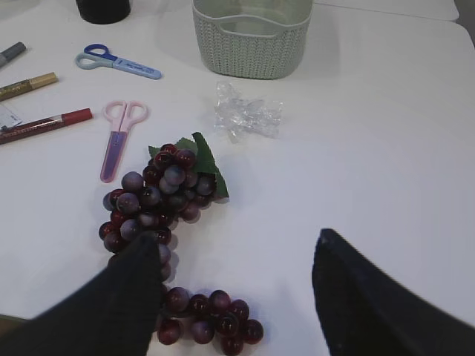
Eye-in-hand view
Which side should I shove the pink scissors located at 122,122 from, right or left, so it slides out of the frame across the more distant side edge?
Left
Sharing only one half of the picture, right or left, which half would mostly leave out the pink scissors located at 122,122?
Right
